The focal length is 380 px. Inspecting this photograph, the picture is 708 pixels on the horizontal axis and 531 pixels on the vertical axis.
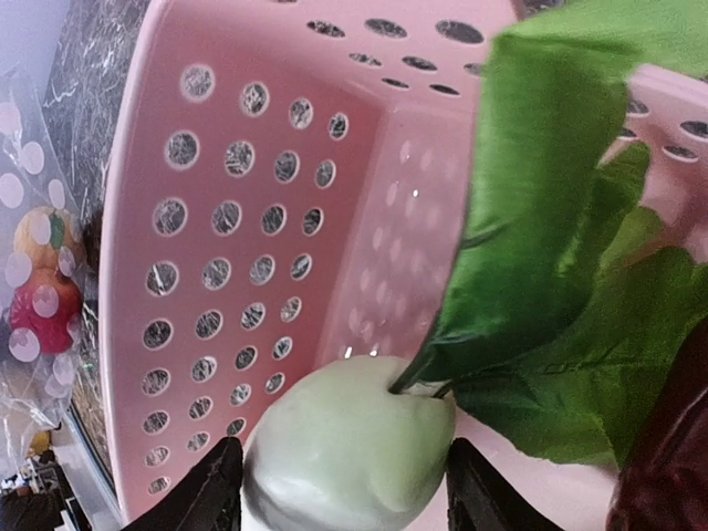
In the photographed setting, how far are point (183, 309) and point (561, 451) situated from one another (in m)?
0.111

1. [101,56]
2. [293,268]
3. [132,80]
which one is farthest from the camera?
[101,56]

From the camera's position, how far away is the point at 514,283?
0.253 feet

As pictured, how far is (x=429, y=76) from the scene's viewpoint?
3.12 inches

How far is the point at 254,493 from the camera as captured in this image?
77mm

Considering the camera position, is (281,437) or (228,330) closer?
(281,437)

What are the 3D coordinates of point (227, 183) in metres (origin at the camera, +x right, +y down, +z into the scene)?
(-0.028, -0.020, 0.085)

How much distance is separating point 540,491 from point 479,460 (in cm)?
4.6

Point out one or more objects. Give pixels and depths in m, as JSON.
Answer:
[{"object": "white oblong vegetable", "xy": [349, 443], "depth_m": 0.075}, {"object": "basket wall", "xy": [232, 221], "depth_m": 0.091}]

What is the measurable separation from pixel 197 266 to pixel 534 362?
89mm

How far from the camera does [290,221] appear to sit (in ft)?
0.348

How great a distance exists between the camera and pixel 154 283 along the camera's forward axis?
80 millimetres

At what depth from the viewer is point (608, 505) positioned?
8.3 centimetres

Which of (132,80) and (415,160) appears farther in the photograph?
(415,160)

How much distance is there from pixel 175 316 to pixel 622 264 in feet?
0.365

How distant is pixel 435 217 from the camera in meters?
0.113

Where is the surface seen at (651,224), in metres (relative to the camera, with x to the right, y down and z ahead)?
(0.075, -0.010, 0.072)

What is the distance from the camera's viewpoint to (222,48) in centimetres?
6.9
